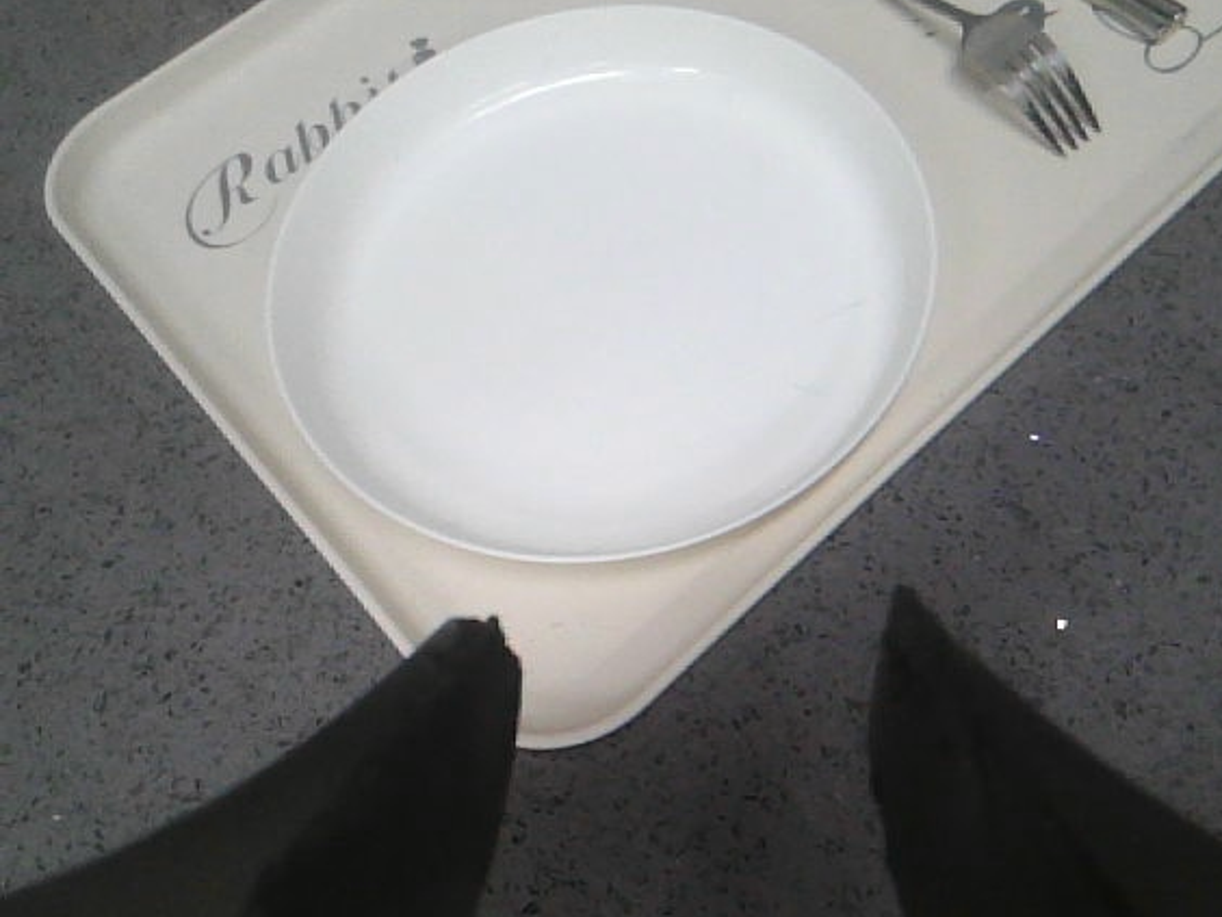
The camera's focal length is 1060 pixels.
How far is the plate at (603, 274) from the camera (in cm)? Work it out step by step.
Physical size ≈ 18.3 cm
Edges: (269, 283), (932, 283)
Size in the image = 932 − 269 = 663 px
Depth = focal length × physical size / size in the image = 1060 × 18.3 / 663 = 29.3 cm
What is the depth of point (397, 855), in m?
0.088
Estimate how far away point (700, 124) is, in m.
0.332
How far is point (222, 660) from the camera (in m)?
0.272
